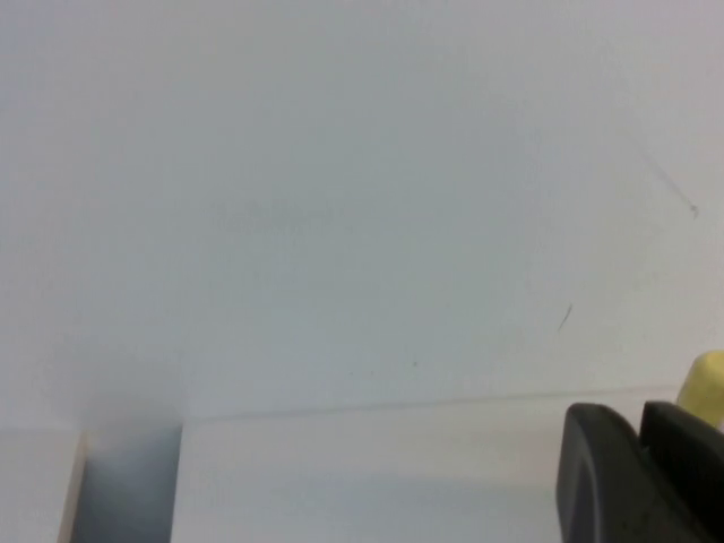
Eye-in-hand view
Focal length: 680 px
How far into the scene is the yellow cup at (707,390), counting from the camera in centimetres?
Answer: Around 45.4 centimetres
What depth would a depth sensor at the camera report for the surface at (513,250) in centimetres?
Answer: Around 61.5 centimetres
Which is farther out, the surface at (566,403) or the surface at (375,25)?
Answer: The surface at (566,403)
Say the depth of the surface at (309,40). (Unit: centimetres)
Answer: Around 50.4 centimetres
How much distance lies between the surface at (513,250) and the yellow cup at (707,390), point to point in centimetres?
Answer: Around 21.0 centimetres
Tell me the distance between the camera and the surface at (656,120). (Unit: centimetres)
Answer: Around 58.8 centimetres
